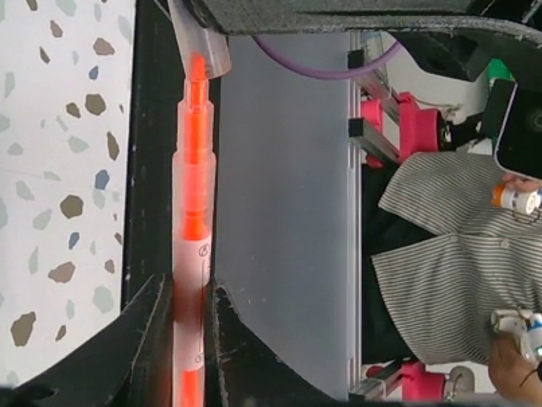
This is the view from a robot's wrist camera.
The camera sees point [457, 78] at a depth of seven inches.
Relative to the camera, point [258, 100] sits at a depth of twenty-two inches.
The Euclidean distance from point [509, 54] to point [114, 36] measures eleven inches.
